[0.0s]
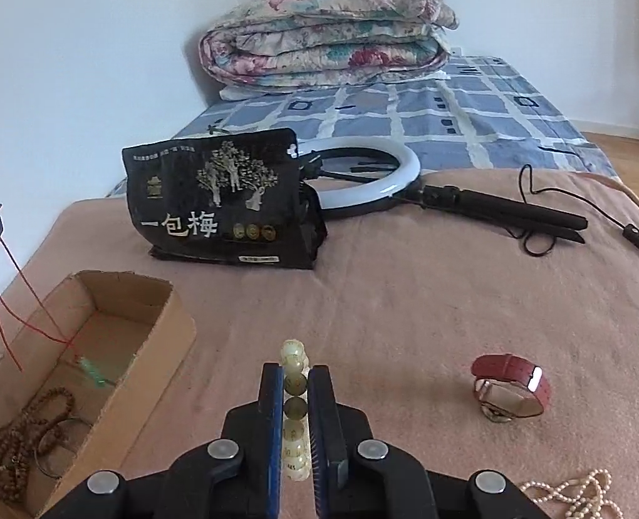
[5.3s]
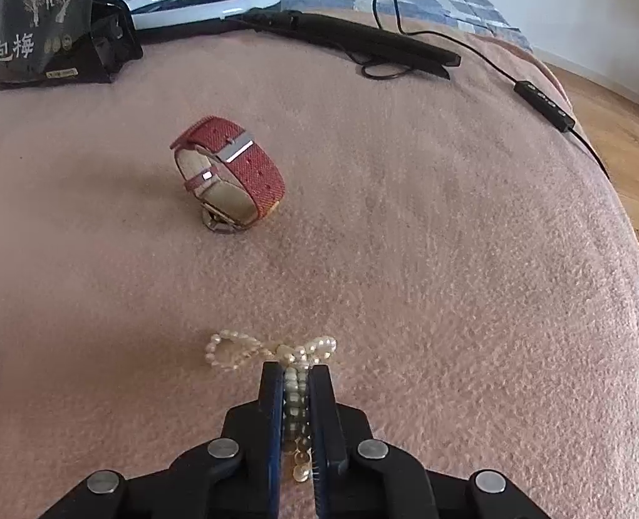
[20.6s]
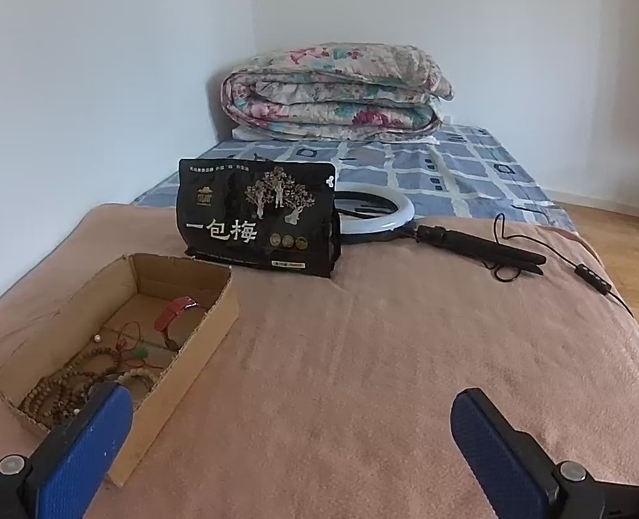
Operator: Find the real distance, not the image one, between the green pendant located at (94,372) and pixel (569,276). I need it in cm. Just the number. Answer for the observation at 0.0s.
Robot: 50.3
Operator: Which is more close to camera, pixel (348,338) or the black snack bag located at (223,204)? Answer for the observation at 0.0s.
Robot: pixel (348,338)
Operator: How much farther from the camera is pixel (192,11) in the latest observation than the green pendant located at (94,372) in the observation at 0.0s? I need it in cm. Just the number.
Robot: 65.0
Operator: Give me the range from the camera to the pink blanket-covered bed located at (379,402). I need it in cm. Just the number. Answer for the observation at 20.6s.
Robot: 34.0
